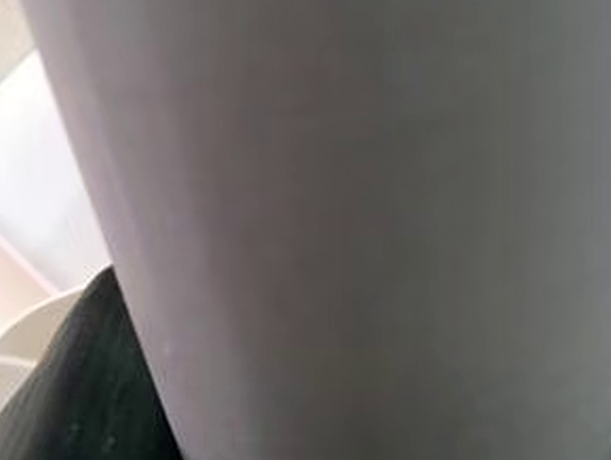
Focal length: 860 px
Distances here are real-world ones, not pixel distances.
Query: So how far is the spot at (527, 58) from the spot at (464, 66)?
Result: Roughly 0.4 centimetres in a straight line.
Query: Please report the distance between the lens and the spot at (285, 3).
Result: 4.4 centimetres or so.
Query: How far from the camera would you say the spot at (382, 423) is?
Result: 5.3 centimetres from the camera.
Query: What's the camera depth reading for the spot at (258, 349)?
Result: Roughly 5.3 centimetres.
Query: Measure the straight-line distance from the spot at (382, 423) to the spot at (258, 349).
Result: It's about 0.9 centimetres.
Query: I'd like the distance from the camera to the spot at (464, 66).
Result: Estimated at 4.6 centimetres.
Query: Let me know the depth of the spot at (378, 174).
Result: It's 5.0 centimetres away.
